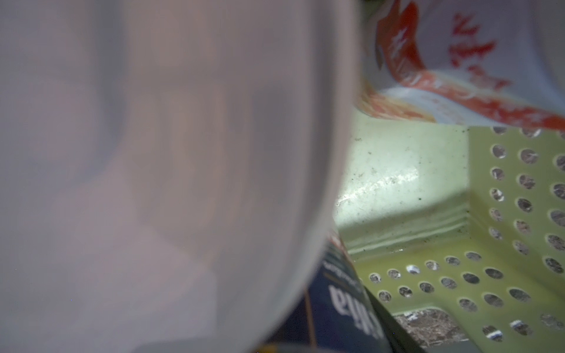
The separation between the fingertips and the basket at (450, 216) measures 15.6 cm.
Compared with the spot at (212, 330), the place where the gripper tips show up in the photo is higher.
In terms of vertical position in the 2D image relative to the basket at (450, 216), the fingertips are further down.
